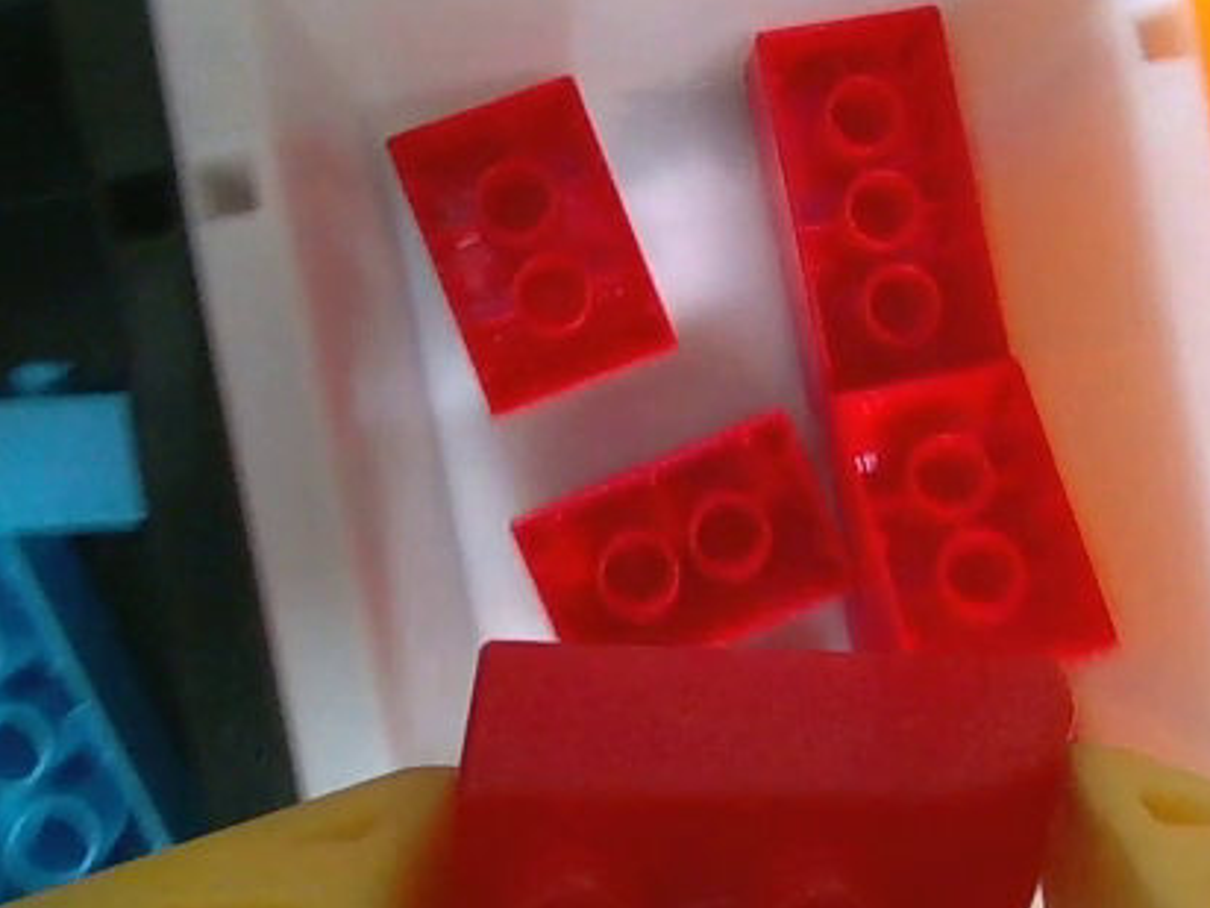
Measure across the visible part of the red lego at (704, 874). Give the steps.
Actual span ≈ 4.1 cm
Endpoints: (445, 867), (1035, 885)
Apparent span = √((1035 − 445)² + (885 − 867)²) = 590 px
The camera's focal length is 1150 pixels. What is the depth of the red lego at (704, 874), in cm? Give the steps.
Depth = focal length × actual span / apparent span = 1150 × 4.1 / 590 = 8.0 cm
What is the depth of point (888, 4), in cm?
18.4
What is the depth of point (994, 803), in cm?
7.8
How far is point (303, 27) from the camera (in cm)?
14.1
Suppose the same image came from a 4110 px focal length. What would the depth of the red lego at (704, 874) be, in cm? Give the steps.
Depth = focal length × actual span / apparent span = 4110 × 4.1 / 590 = 28.6 cm
